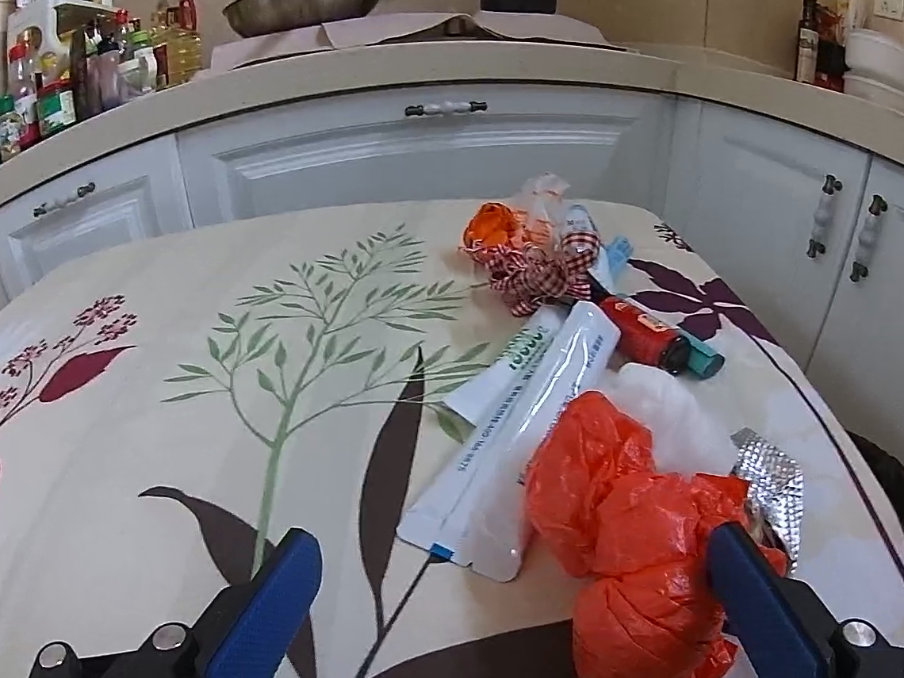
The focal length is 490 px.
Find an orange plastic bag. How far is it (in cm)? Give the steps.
Location: (591, 447)
Edge pixels: (545, 539), (623, 414)
Size in the image = √((623 − 545)² + (539 − 414)²) = 147 px
Physical size ≈ 4.3 cm
Distance = focal length × physical size / size in the image = 490 × 4.3 / 147 = 14.3 cm
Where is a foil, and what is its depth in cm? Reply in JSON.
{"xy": [776, 483], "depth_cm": 16.3}
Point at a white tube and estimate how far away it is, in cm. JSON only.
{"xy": [486, 533], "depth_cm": 15.3}
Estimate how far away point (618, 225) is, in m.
0.407
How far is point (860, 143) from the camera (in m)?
0.407
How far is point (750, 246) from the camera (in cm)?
66.7
